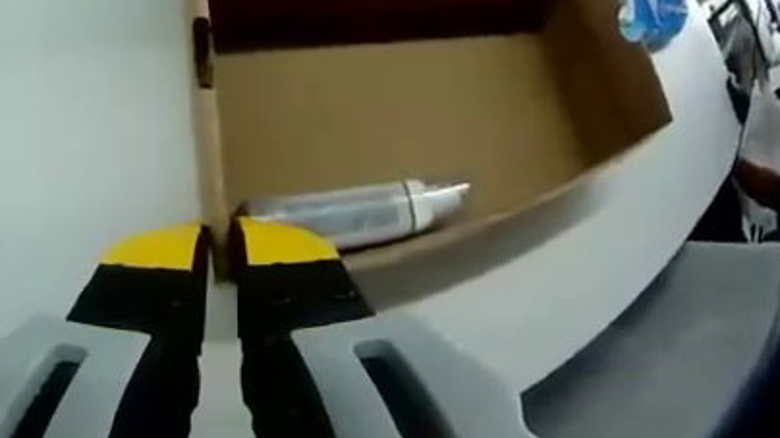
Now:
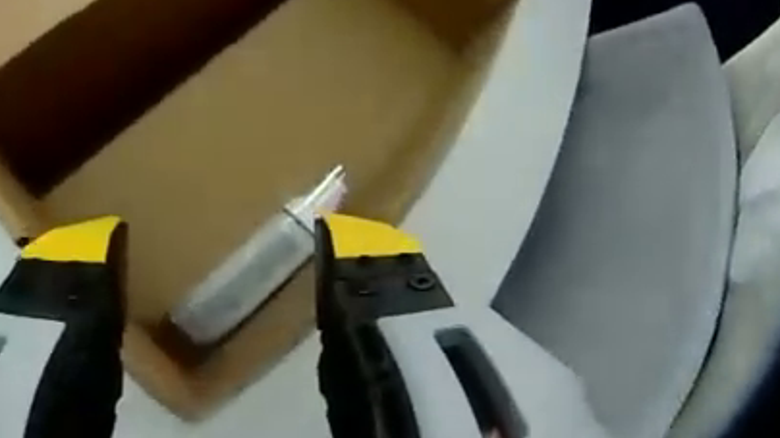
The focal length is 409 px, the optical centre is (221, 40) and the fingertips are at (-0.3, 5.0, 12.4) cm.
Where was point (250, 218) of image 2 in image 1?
[372, 175]
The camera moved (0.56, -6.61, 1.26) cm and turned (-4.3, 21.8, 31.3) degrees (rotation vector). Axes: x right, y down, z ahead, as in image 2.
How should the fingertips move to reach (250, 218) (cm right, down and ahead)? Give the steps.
Same point in image 1: (372, 175)
Lens distortion: too large to triangulate
Estimated depth ≈ 21.0 cm
Right of the camera ≈ 1.6 cm
Down from the camera ≈ 9.9 cm
Offset = (right, down, depth) − fingertips = (1.6, 9.9, 21.0) − (-0.3, 5.0, 12.4) = (1.9, 4.9, 8.6) cm
Between the fingers? no
